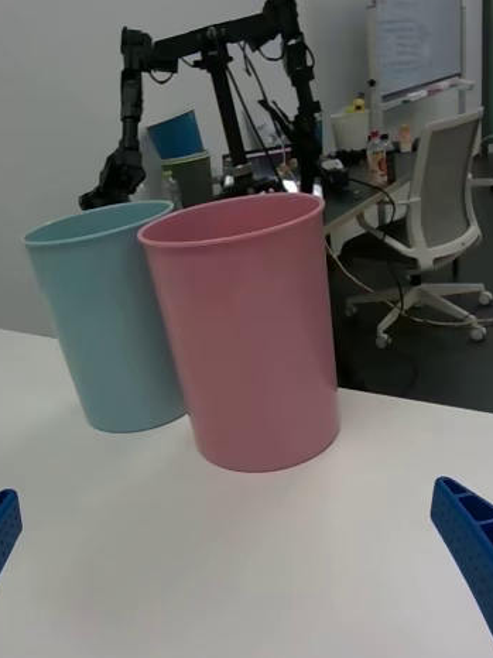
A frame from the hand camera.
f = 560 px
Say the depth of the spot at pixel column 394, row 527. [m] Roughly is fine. 0.42 m
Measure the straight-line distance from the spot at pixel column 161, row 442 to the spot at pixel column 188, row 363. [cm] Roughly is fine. 13 cm
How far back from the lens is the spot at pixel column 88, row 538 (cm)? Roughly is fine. 46 cm
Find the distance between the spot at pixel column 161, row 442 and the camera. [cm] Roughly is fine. 58 cm
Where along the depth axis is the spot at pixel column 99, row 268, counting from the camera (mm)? 529 mm
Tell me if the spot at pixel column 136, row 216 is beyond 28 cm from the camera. yep
